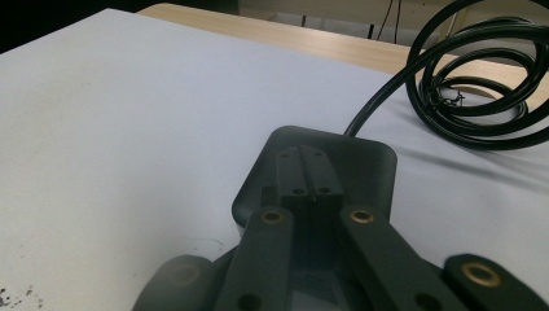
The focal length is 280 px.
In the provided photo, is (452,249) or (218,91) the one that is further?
(218,91)

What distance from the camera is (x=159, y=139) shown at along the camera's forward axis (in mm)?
229

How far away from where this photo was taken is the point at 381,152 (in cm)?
12.4

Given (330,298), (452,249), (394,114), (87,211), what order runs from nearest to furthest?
(330,298), (452,249), (87,211), (394,114)

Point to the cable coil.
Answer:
(483, 84)

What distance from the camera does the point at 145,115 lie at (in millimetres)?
252

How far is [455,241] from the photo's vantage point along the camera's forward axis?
15.2cm

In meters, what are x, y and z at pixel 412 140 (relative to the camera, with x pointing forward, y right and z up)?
(0.203, 0.100, 0.010)

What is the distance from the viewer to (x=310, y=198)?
0.076m

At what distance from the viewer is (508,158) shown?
7.32 inches

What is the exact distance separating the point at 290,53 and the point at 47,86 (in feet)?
0.881

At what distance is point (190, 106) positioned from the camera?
0.254 meters

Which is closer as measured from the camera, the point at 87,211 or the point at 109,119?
the point at 87,211

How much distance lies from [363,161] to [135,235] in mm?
141

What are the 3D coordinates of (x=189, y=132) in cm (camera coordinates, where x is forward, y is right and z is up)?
(23.1, -6.9, 1.8)

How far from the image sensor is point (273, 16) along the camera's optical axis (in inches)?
57.67

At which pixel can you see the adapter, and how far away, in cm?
(372, 161), 12.1 cm

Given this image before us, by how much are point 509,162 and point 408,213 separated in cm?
8.3
